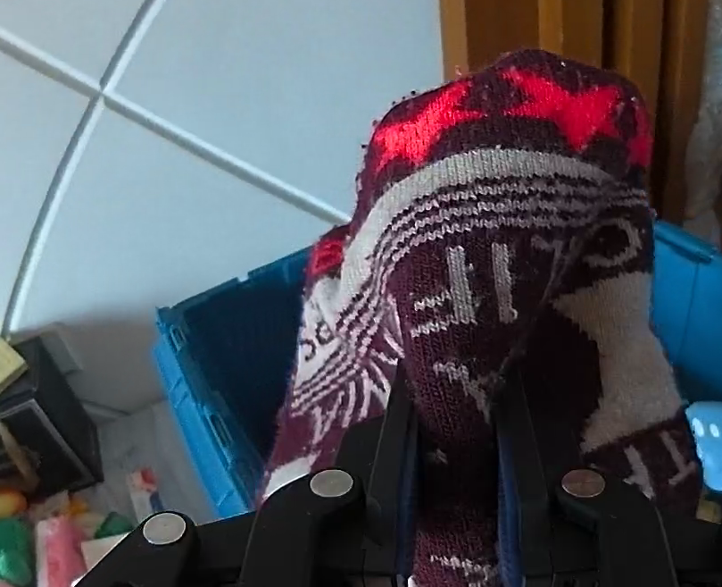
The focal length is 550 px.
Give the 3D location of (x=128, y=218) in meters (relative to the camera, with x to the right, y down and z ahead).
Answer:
(-0.302, -0.088, 0.663)

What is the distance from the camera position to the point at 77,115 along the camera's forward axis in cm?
57.0

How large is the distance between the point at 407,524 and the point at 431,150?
0.251 ft

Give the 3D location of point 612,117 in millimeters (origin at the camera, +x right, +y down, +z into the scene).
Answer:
(60, -42, 118)

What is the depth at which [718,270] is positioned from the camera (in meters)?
0.377

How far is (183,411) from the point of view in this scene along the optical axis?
373 millimetres

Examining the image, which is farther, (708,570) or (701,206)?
(701,206)

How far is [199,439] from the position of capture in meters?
0.346

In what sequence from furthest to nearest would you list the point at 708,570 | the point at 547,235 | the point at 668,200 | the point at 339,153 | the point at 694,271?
1. the point at 668,200
2. the point at 339,153
3. the point at 694,271
4. the point at 547,235
5. the point at 708,570

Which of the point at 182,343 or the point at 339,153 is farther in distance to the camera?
the point at 339,153

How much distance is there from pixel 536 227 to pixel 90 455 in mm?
741

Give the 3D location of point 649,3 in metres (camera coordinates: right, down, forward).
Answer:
(0.412, -0.424, 0.643)

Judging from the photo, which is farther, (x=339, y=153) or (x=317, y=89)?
(x=339, y=153)

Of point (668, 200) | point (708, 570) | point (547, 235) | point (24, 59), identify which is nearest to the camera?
point (708, 570)

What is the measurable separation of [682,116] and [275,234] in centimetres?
71.5

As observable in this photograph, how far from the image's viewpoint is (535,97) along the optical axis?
0.113 metres

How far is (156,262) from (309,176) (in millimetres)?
241

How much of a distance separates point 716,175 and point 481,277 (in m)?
1.099

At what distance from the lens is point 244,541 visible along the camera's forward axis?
0.079 meters

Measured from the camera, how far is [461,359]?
9.9cm

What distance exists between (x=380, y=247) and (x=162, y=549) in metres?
0.073

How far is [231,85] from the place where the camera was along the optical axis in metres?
0.636

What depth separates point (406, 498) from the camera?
0.271 ft
